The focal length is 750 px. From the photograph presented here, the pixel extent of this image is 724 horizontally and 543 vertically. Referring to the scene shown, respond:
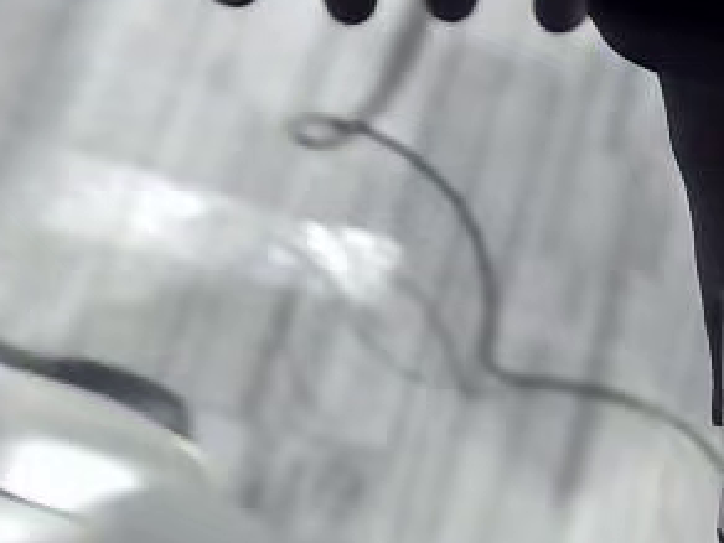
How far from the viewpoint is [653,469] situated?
2.087ft

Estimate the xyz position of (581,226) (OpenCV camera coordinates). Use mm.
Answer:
(185, -38, 619)

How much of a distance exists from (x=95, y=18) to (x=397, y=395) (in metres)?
0.369

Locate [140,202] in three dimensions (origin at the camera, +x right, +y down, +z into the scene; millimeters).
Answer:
(-164, -53, 560)

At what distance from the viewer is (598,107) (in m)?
0.619

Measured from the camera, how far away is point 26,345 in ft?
1.774

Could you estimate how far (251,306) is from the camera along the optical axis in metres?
0.578

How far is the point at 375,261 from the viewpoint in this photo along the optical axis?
58.9cm

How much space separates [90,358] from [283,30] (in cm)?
27.9

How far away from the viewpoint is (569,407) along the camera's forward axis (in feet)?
2.064

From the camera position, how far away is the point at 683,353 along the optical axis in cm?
64.2

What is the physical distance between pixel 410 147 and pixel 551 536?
335 mm

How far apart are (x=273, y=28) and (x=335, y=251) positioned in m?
0.181

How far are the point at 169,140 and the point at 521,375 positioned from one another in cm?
33.7

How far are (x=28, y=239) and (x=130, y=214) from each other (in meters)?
0.069

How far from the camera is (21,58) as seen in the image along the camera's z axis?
1.774 feet

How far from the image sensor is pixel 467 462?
61.4cm

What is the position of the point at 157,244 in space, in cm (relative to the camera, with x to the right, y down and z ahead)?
(-15.0, -2.2, 56.0)
